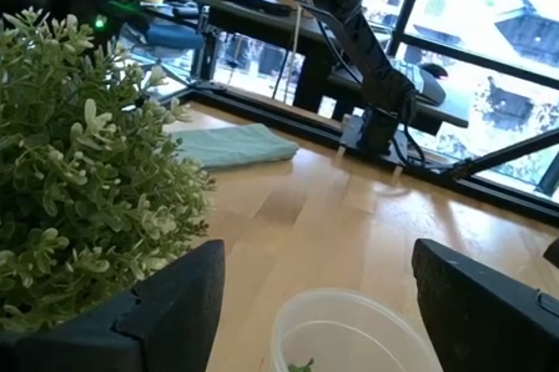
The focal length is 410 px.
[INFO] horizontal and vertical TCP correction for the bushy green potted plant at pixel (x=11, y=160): 121 mm left, then 10 mm up.
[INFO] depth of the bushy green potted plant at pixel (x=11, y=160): 168 mm.
